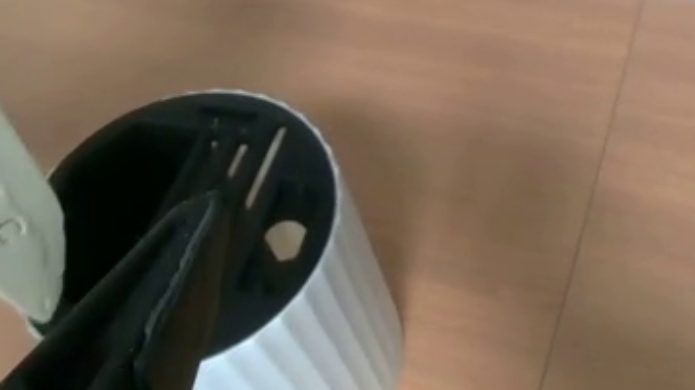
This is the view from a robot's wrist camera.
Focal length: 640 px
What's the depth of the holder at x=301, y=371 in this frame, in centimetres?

29.5

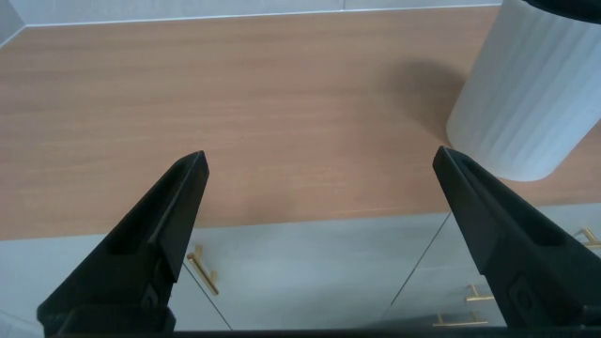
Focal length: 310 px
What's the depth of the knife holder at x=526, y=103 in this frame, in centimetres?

33.1

